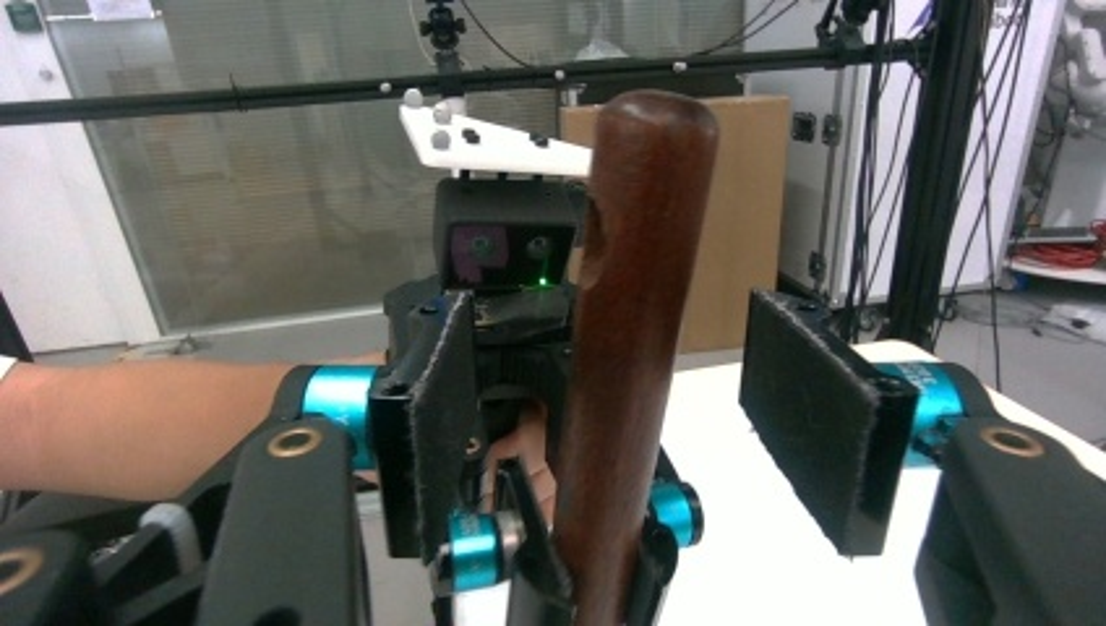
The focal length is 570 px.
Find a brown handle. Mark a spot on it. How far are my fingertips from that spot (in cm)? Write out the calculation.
Where the fingertips would meet: pixel (597, 345), depth ≈ 11.2 cm
Brown handle: pixel (656, 126), depth ≈ 7.6 cm
Forward = object depth − fingertip depth = 7.6 − 11.2 = -3.6 cm
Right of the fingertips ≈ 0.5 cm
Down from the fingertips ≈ -3.1 cm
Distance = √(forward² + right² + down²) = √((-3.6)² + 0.5² + (-3.1)²) = 4.8 cm
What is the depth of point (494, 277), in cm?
19.5
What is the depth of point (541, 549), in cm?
11.1
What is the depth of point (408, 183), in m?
2.500
